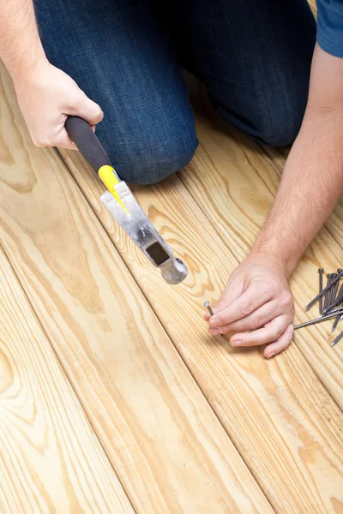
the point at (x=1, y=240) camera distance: 1.5 m
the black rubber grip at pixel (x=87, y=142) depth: 1.2 m
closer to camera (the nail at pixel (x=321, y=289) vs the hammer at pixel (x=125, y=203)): The hammer
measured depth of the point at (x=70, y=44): 1.5 m
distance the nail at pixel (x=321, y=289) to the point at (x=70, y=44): 0.5 m
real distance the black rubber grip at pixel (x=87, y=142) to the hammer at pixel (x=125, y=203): 0.1 m
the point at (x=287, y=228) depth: 1.4 m
